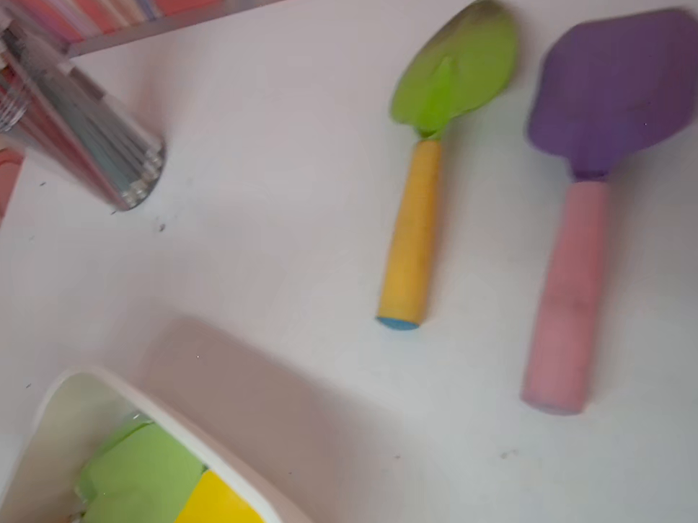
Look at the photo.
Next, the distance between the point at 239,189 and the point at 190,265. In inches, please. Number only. 2.8
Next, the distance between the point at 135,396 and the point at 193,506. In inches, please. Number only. 3.2
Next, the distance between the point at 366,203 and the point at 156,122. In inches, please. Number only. 10.4
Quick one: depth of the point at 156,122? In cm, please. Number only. 47.9
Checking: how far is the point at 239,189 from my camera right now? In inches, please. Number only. 15.7
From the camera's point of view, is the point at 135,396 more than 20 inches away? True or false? False
